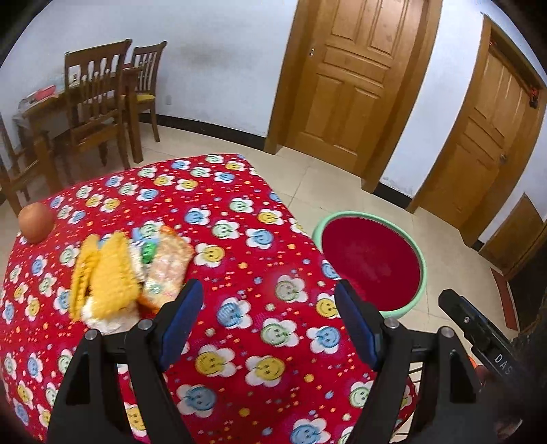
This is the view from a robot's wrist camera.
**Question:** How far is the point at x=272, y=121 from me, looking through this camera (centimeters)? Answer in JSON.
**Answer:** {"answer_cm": 152.4}

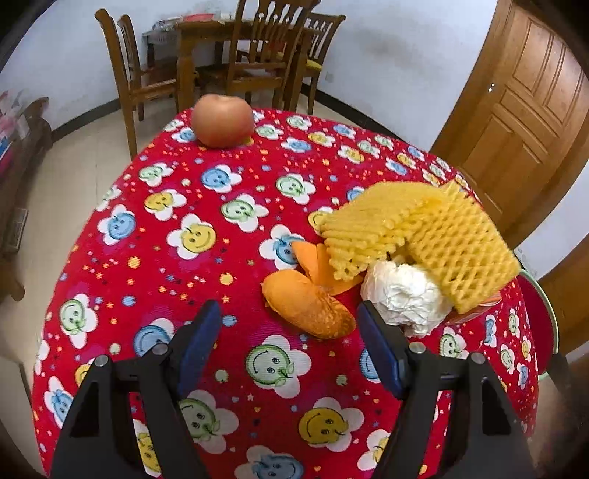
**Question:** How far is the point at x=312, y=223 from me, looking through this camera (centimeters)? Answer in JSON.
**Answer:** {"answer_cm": 19.1}

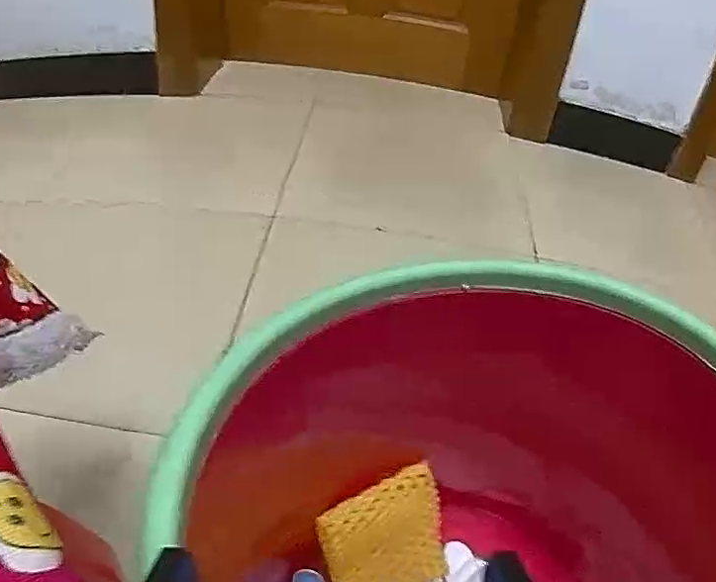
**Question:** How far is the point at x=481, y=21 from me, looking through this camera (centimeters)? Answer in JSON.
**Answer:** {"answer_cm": 148.8}

